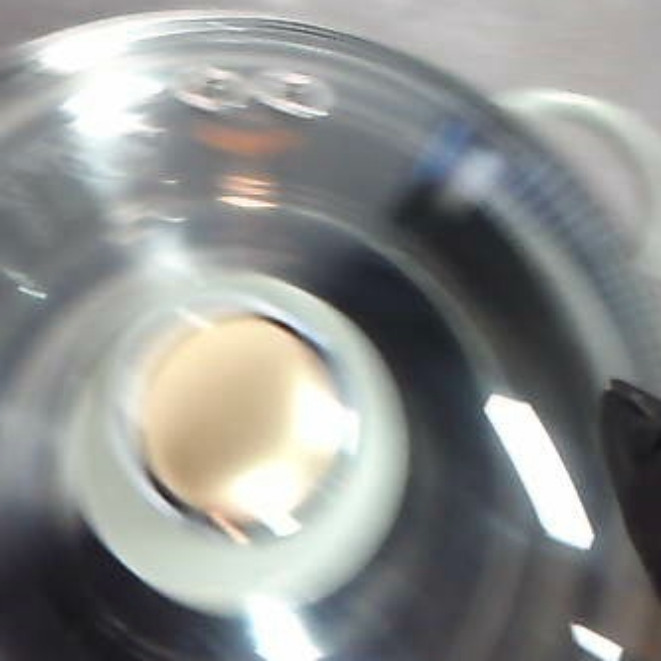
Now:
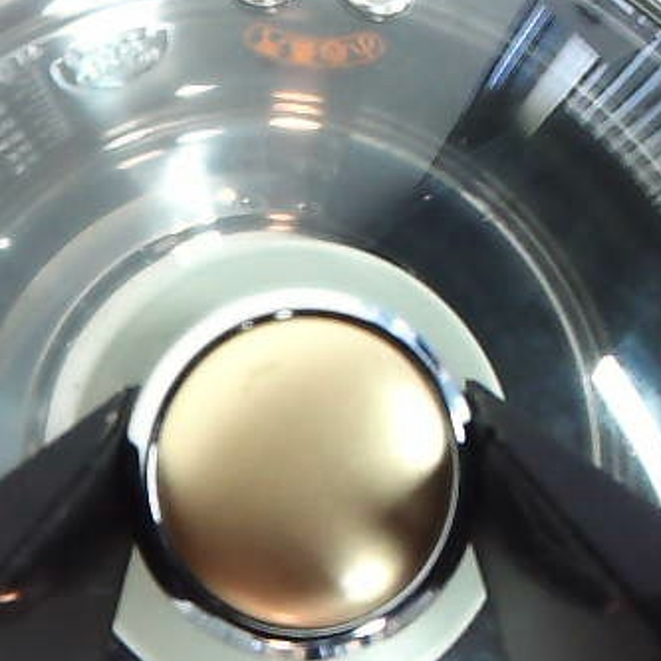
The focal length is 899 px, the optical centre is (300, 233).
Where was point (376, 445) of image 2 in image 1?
[285, 405]
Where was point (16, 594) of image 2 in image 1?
on the gripper
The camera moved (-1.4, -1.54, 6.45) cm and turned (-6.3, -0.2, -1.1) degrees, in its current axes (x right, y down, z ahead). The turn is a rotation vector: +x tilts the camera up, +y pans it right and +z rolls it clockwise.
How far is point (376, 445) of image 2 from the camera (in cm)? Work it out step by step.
In image 1: (285, 405)
Lens distortion: small
Corrected for the turn = (285, 405) rotated by (6.3, 0.2, 1.1) degrees = (286, 304)
Parallax in y = 304 − 445 = -141 px
Pixels from centre = 304 − 233 = 71 px
Depth = (focal length × move down − pixels from centre × move ahead) ÷ parallax = (899 × (-1.54) − 71 × 6.45) ÷ (-141) = (-1384.46 − 457.95) ÷ (-141) = -1842.41 ÷ (-141) = 13.1 cm
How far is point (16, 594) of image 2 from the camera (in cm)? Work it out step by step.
In image 1: it moves with the camera, so can't triangulate
Depth ≈ 10.2 cm
